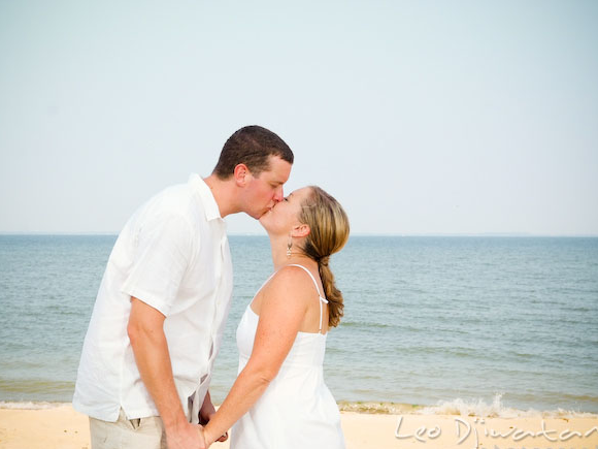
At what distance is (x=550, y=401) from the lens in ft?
36.1

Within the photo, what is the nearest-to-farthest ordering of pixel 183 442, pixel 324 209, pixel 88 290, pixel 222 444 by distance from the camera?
1. pixel 183 442
2. pixel 324 209
3. pixel 222 444
4. pixel 88 290

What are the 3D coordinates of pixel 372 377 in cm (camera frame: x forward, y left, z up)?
(1206, -157, -326)

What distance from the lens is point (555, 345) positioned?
16949 millimetres

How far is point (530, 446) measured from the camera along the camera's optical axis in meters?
7.10

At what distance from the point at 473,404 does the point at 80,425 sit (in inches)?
273

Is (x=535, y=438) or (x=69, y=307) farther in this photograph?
(x=69, y=307)

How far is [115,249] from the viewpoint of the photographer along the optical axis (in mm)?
2442

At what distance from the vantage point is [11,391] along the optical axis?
10.6 metres

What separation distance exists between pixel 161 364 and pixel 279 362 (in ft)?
1.89

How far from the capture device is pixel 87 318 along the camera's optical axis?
21.1 m

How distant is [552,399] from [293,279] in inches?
403

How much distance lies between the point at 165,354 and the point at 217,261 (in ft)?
1.73

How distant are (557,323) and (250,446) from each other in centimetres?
2104

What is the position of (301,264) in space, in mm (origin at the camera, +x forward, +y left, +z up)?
(2847, -13, -203)

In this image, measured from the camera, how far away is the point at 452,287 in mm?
34714

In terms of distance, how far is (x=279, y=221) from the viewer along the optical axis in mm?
2954

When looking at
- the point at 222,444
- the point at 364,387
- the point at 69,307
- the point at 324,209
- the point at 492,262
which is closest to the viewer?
the point at 324,209

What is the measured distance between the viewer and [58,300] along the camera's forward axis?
2614cm

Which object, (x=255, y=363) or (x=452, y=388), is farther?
(x=452, y=388)

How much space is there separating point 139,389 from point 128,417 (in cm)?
12

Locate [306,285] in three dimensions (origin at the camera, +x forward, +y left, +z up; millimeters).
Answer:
(2746, -37, -296)
